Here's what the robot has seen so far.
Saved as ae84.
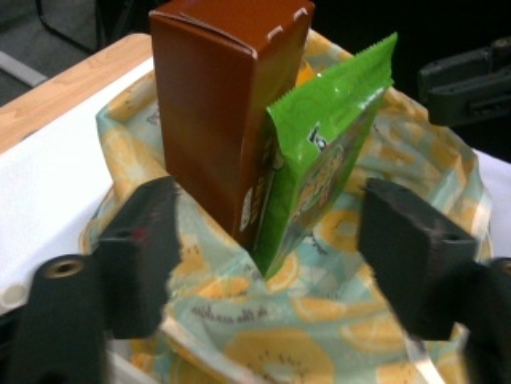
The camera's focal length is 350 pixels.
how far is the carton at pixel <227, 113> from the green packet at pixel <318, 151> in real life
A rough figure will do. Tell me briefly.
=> Roughly 6 centimeters.
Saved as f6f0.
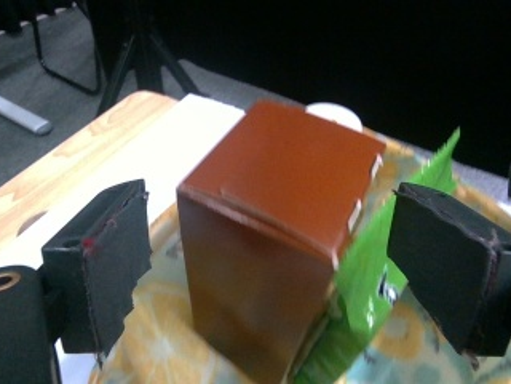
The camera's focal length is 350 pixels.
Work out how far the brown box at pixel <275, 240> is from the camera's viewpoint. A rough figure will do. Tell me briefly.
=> The camera is 9 centimeters from the brown box at pixel <275, 240>.
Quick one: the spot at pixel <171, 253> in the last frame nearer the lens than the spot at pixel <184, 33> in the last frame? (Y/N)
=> Y
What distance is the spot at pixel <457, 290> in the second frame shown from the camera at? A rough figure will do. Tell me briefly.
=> The camera is 8 centimeters from the spot at pixel <457, 290> in the second frame shown.
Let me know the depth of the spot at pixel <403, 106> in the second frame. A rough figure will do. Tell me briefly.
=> 111 centimeters or so.
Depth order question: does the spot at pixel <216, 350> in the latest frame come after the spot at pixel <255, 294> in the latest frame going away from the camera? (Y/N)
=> Y
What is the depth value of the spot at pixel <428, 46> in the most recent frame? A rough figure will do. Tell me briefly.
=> Approximately 97 centimeters.
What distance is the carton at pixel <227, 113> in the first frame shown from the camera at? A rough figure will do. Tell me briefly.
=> Around 14 centimeters.
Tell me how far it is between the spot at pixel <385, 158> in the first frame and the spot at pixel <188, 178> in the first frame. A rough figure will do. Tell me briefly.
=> It's about 18 centimeters.
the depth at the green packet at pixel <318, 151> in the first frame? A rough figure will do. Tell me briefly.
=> Close to 18 centimeters.
